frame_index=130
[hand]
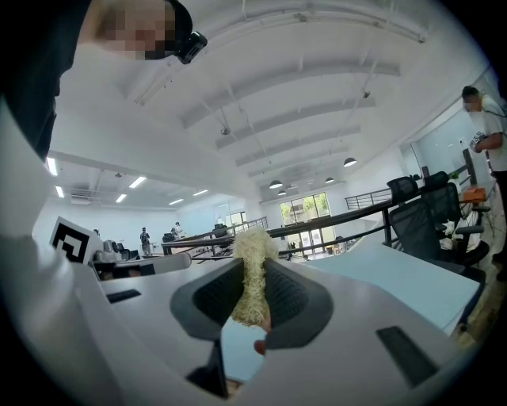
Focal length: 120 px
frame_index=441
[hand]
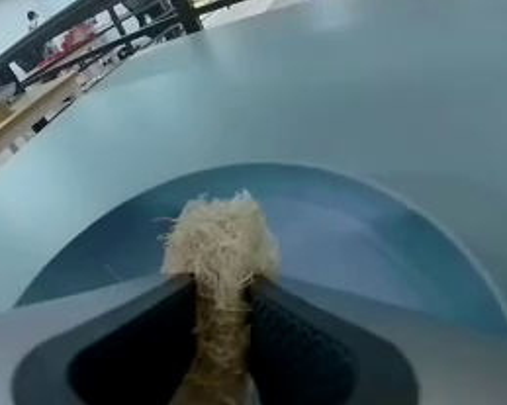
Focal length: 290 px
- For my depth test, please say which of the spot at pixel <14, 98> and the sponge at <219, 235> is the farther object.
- The spot at pixel <14, 98>.
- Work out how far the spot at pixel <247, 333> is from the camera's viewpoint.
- 0.11 m.
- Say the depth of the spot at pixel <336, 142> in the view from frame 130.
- 4.26 m.
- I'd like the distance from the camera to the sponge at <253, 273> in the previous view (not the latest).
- 0.09 m.
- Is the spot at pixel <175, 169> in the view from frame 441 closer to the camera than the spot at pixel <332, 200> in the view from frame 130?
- Yes.
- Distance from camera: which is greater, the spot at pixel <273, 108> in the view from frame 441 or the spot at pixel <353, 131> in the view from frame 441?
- The spot at pixel <273, 108> in the view from frame 441.
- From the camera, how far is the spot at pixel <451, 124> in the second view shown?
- 0.20 m.
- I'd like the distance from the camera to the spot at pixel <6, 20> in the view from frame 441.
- 4.00 m.
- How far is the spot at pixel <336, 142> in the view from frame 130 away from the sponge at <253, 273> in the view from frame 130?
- 6.03 m.
